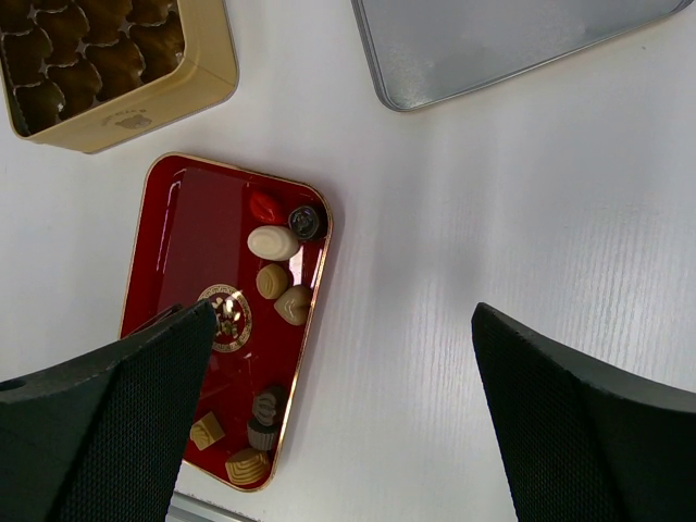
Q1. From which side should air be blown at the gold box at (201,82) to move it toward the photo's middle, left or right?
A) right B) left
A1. B) left

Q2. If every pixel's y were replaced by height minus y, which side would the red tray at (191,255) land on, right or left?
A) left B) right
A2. A) left

